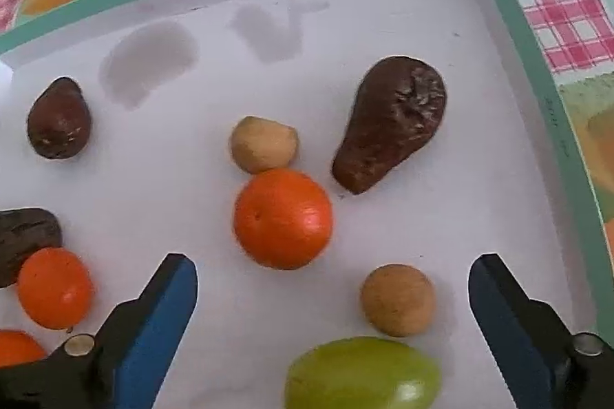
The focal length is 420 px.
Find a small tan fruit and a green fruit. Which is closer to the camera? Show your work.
Small tan fruit: pixel (263, 145), depth ~ 15.5 cm
Green fruit: pixel (361, 392), depth ~ 11.1 cm
Depths: 11.1 < 15.5
Closer: green fruit
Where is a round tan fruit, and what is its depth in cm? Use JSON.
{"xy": [398, 300], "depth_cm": 13.0}
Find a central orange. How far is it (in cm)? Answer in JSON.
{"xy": [282, 219], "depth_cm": 13.6}
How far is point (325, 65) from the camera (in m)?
0.189
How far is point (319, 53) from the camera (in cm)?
19.2
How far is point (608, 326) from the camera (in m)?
0.118
